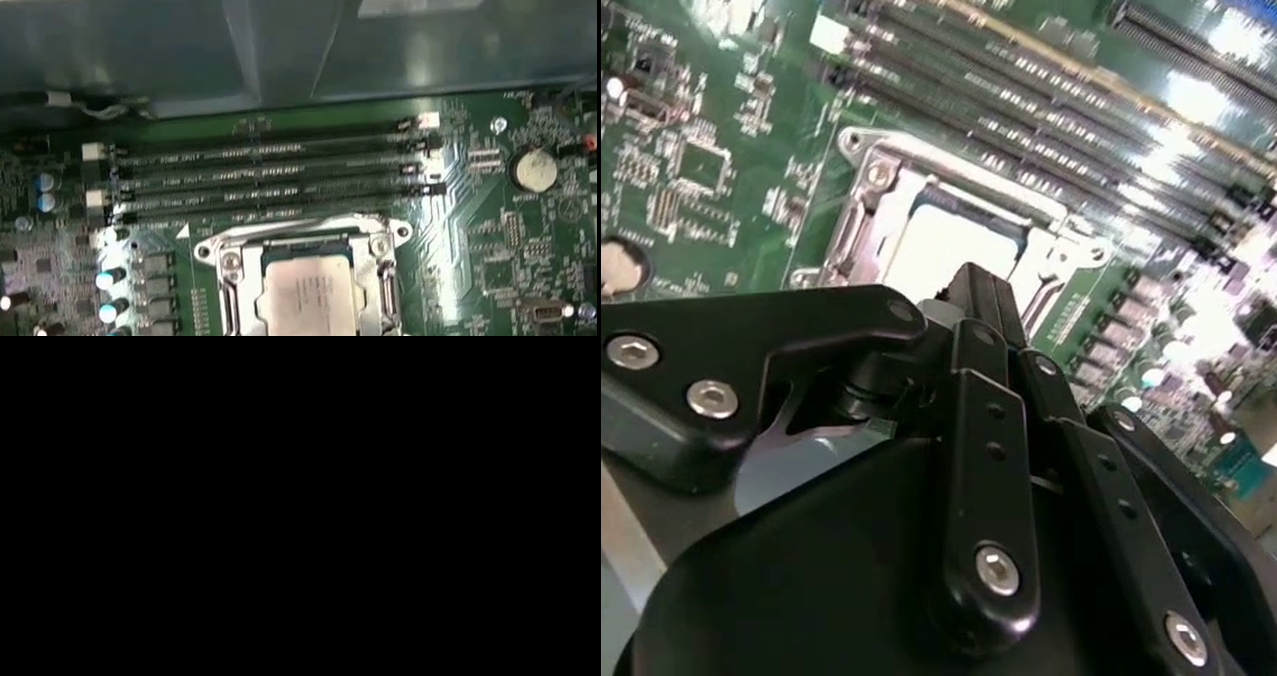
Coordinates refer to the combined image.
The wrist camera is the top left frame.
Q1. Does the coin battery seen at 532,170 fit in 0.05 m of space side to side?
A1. yes

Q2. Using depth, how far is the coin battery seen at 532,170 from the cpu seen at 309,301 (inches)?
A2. approximately 4.8 in

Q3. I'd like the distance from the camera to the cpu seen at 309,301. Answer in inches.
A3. approximately 8.1 in

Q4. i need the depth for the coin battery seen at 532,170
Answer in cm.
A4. approximately 21.1 cm

